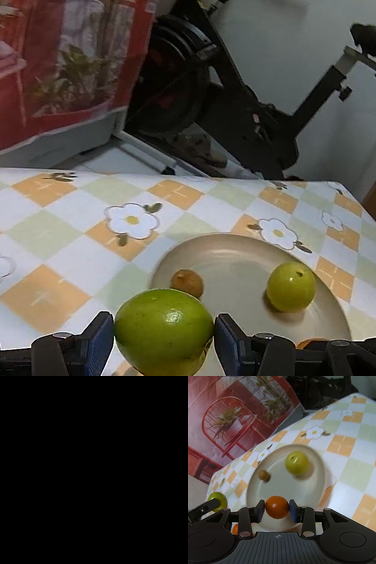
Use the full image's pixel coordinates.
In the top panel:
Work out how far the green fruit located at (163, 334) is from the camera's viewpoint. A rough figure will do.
About 5 inches
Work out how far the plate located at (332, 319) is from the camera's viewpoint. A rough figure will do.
About 12 inches
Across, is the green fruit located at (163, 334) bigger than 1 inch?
Yes
